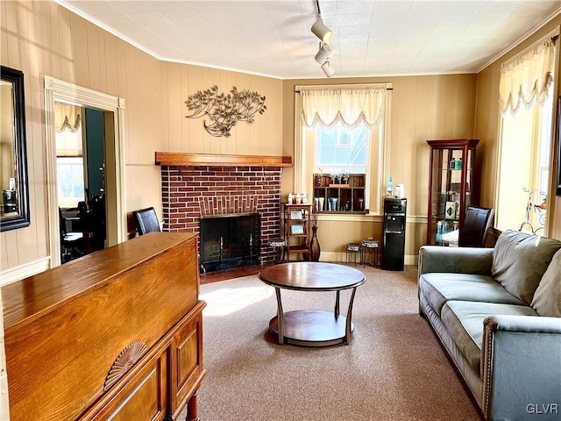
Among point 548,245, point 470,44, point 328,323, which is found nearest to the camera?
point 548,245

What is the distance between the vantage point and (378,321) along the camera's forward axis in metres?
3.61

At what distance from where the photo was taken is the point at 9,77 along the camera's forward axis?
2570mm

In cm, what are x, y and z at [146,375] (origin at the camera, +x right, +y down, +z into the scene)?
(-49, 61, 147)

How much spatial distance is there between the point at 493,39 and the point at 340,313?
3.13 meters

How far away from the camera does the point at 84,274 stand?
125cm

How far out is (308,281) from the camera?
3172 mm

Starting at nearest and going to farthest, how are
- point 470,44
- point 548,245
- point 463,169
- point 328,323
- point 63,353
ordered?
1. point 63,353
2. point 548,245
3. point 328,323
4. point 470,44
5. point 463,169

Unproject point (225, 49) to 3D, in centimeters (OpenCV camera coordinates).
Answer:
(-61, -178, 441)

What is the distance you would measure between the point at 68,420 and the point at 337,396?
5.75 feet

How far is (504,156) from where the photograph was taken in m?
4.44

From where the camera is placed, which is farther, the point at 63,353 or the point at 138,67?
the point at 138,67

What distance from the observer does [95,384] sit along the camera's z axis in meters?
1.16

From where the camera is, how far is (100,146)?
223 inches

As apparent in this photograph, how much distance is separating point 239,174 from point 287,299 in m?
1.97

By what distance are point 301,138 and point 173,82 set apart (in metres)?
1.92

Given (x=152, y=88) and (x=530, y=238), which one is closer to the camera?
(x=530, y=238)

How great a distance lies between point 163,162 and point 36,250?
2046mm

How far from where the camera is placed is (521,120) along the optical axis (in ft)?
13.9

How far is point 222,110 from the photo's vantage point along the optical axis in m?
5.24

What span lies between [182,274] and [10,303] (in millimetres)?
910

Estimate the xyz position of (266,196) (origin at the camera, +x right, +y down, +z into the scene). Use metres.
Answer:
(-0.19, -0.19, 5.68)

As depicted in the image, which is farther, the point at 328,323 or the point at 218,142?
the point at 218,142
